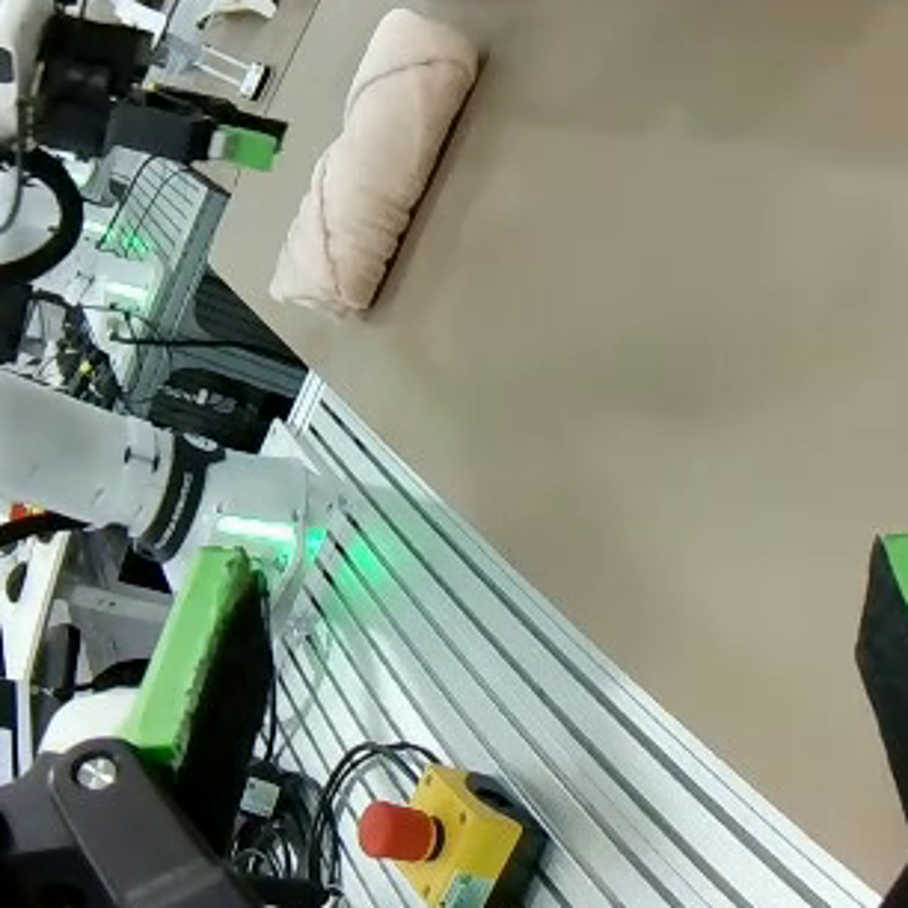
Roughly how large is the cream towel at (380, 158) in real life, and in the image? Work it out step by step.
Physical size ≈ 20.9 cm
Edge pixels: (315, 306), (439, 24)
Size in the image = √((439 − 315)² + (306 − 24)²) = 308 px
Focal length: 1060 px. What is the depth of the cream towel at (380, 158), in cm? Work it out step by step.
Distance = focal length × physical size ÷ size in the image = 1060 × 20.9 ÷ 308 = 71.9 cm
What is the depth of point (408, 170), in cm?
69.9
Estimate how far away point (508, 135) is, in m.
0.662
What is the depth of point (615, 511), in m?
0.458
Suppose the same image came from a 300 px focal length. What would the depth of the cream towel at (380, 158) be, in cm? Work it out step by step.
Distance = focal length × physical size ÷ size in the image = 300 × 20.9 ÷ 308 = 20.4 cm
